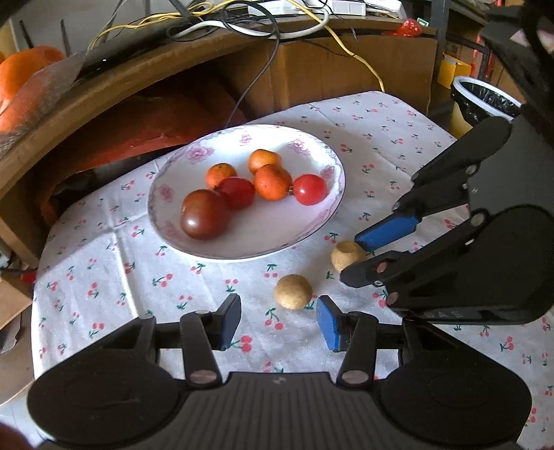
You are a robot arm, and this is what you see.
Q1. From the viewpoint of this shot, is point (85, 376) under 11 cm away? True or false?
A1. True.

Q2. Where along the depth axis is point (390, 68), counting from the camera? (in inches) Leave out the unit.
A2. 14.7

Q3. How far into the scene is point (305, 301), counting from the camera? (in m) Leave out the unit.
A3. 0.176

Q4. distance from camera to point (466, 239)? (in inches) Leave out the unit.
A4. 3.6

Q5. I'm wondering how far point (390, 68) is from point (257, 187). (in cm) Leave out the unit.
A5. 39.0

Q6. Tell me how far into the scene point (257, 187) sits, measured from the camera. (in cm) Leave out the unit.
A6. 22.4

